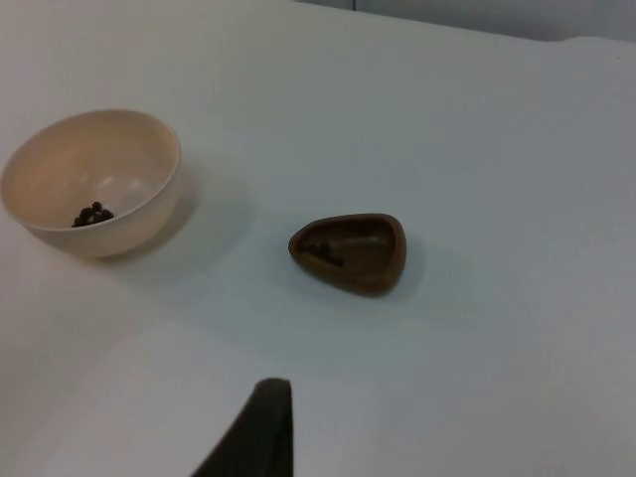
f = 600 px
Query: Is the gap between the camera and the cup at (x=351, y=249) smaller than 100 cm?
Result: Yes
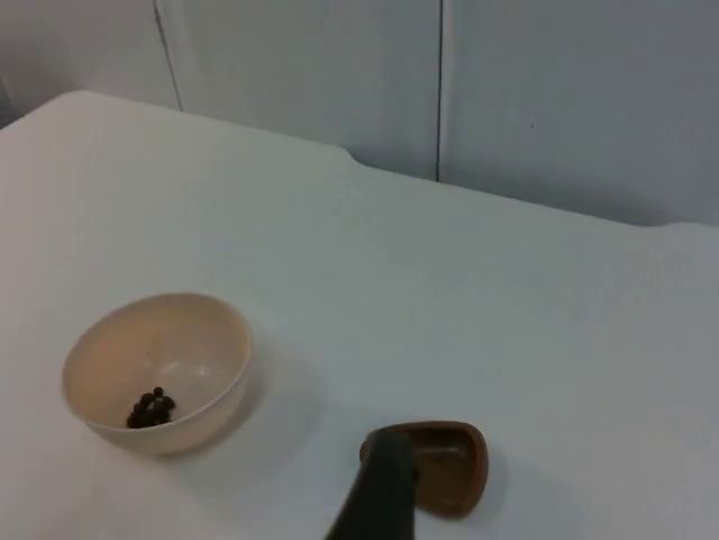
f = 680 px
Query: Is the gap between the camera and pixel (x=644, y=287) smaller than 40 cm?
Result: No
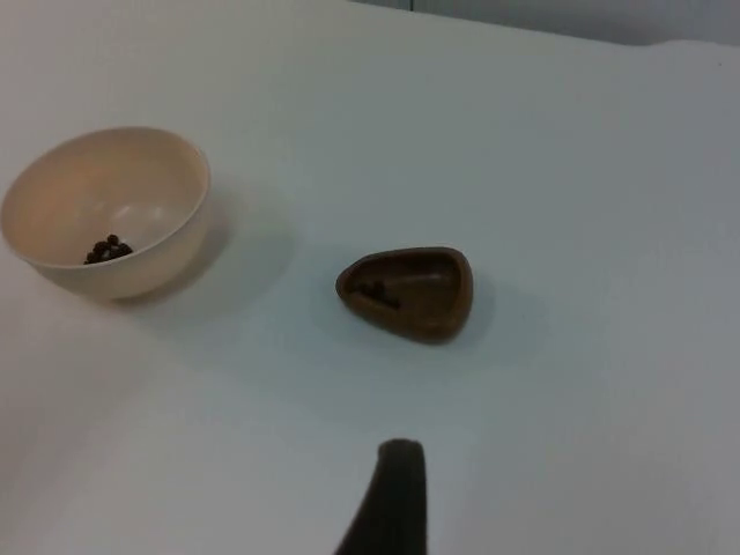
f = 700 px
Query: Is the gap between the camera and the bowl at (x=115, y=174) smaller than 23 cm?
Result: No
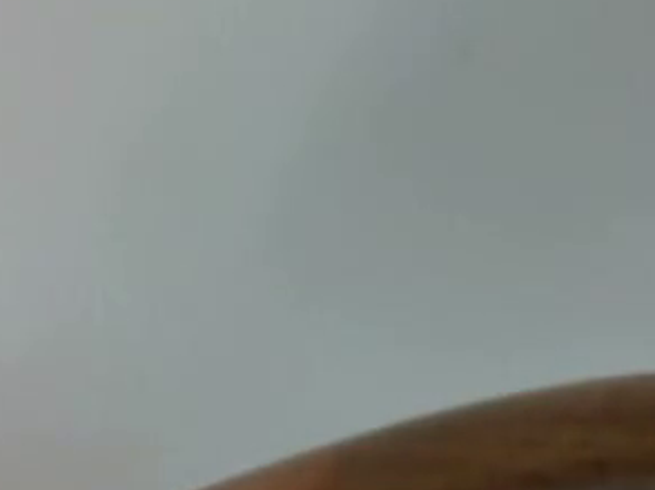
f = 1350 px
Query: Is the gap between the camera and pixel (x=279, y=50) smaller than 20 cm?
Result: No
